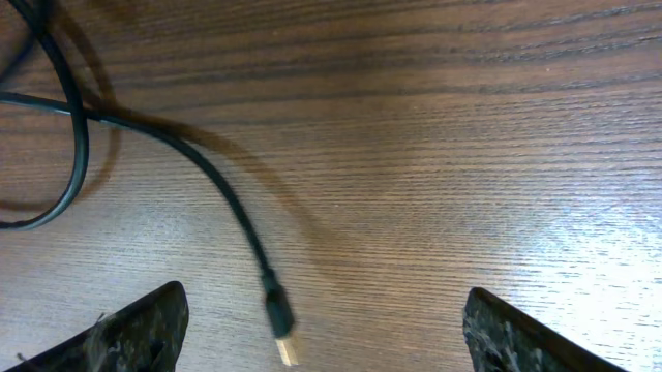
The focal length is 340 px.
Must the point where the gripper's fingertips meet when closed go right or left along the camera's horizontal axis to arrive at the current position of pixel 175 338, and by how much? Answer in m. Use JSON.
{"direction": "left", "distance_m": 0.043}

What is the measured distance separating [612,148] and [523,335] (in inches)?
3.21

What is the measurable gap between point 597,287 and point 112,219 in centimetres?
23.7

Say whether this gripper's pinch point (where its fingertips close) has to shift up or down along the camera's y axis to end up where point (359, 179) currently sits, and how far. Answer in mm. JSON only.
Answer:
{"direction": "up", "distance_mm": 37}

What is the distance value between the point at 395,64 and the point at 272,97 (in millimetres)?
52

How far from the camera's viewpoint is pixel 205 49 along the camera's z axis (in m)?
0.142

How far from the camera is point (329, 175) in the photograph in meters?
0.145

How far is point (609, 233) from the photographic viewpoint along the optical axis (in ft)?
0.399

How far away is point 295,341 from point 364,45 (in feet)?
0.501

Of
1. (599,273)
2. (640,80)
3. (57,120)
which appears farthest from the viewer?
(57,120)

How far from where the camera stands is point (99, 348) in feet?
0.204

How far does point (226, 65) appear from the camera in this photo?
0.464ft

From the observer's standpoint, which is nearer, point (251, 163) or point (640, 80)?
point (640, 80)

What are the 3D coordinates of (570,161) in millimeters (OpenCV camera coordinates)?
(86, -8, 118)

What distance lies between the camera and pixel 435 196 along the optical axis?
135 millimetres

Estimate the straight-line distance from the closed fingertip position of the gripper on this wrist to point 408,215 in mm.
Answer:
61

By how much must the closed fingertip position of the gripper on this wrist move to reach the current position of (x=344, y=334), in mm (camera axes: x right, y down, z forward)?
(9, 42, 77)

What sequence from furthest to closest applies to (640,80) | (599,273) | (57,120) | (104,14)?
(57,120), (104,14), (599,273), (640,80)

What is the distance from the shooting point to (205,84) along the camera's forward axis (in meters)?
0.147

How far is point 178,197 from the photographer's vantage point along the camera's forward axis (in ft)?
0.564

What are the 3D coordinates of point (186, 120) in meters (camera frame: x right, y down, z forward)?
(-0.066, -0.030, 0.156)

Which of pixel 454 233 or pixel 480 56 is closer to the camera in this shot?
pixel 480 56

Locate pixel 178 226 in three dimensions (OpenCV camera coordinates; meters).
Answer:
(-0.080, 0.023, 0.178)

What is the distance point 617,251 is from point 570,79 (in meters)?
0.067

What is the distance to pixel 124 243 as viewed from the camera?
19.4 centimetres

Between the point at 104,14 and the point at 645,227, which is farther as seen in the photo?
the point at 104,14

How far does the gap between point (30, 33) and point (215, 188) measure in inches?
4.71
